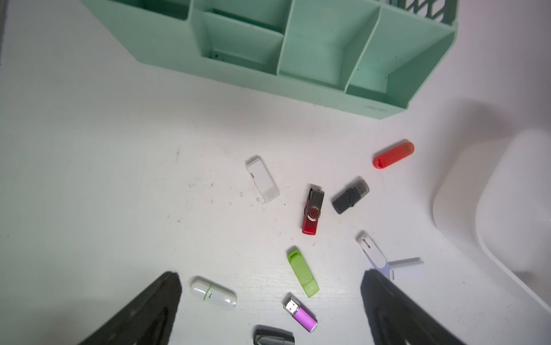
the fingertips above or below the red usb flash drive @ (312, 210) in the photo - below
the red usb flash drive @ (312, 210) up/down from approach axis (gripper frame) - down by 65 millimeters
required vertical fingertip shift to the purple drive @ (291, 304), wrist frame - down by 165 millimeters
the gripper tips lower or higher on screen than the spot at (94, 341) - higher
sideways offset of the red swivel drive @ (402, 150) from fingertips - right by 180 millimeters
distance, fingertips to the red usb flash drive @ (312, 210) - 158 millimeters
